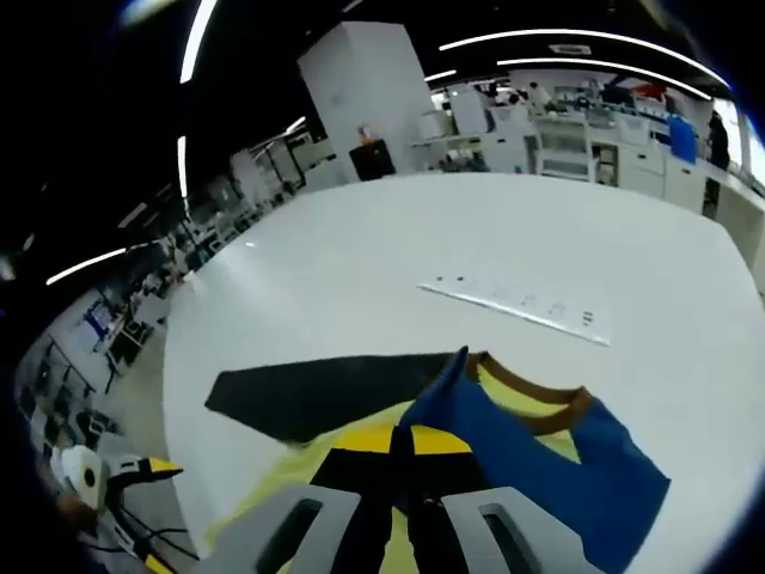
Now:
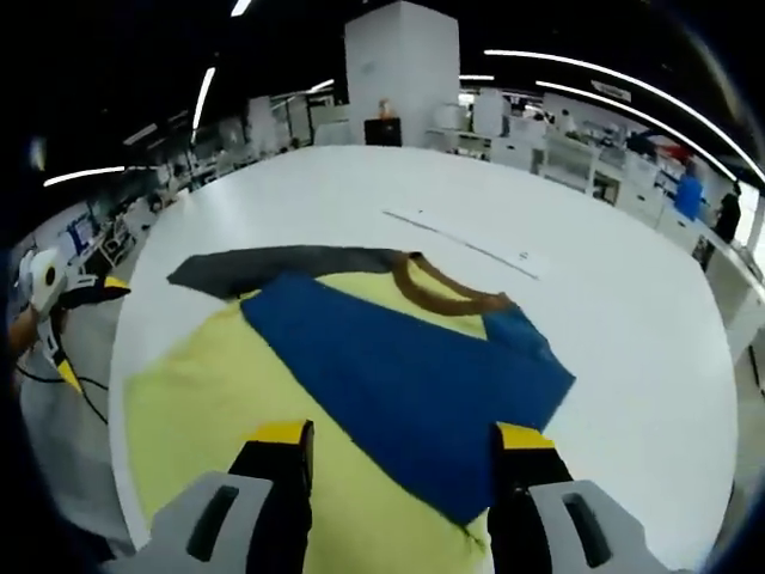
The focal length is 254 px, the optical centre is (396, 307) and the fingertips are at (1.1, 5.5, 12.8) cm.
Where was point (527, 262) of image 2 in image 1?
[593, 326]
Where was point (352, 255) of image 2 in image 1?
[411, 369]
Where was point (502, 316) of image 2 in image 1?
[588, 422]
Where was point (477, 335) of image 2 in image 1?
[571, 457]
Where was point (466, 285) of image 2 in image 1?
[543, 384]
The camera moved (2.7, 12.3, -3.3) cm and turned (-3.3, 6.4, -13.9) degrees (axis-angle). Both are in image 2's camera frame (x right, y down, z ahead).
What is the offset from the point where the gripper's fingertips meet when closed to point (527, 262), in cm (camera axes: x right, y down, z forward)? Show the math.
Match in image 1: (593, 326)
Lens distortion: too large to triangulate
Depth: about 30.6 cm
Right of the camera: about 17.6 cm
Down from the camera: about -6.1 cm
Offset = (right, down, depth) - fingertips = (17.6, -6.1, 30.6) - (1.1, 5.5, 12.8) = (16.5, -11.6, 17.8) cm
Would the fingertips close on that exact spot? no
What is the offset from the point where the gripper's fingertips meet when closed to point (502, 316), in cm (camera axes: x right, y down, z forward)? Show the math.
Match in image 1: (588, 422)
Lens distortion: too large to triangulate
Depth: about 22.7 cm
Right of the camera: about 10.0 cm
Down from the camera: about 0.8 cm
Offset = (right, down, depth) - fingertips = (10.0, 0.8, 22.7) - (1.1, 5.5, 12.8) = (8.9, -4.7, 9.9) cm
Would the fingertips close on that exact spot? no
